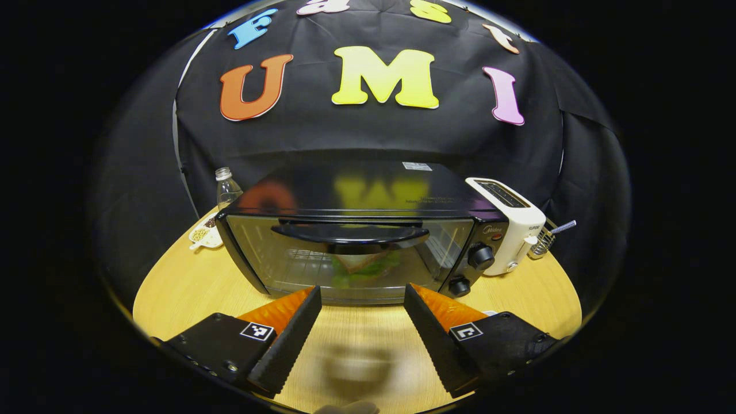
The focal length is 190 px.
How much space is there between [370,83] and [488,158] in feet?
1.692

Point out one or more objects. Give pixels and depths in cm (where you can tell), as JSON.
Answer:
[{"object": "clear plastic bottle", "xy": [227, 186]}, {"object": "white two-slot toaster", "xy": [520, 231], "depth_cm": 22.5}]

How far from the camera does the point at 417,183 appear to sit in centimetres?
22.7

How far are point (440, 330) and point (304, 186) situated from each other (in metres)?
0.214

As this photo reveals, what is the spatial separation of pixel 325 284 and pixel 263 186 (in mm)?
174

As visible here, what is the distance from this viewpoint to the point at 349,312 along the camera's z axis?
251mm

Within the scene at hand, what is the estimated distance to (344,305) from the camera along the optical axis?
26.2cm

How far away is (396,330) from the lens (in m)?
0.218

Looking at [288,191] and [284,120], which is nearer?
[288,191]

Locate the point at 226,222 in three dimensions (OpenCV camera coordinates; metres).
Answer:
(-0.154, 0.014, 0.160)

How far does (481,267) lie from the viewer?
0.571ft

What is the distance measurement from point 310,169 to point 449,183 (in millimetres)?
217

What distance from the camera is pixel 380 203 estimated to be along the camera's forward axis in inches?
6.95

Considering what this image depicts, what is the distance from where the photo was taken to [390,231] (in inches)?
5.89

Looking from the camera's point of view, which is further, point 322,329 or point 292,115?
point 292,115

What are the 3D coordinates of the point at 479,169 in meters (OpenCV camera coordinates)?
(0.424, -0.177, 0.571)

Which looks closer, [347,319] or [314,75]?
[347,319]

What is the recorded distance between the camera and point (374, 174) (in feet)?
0.847
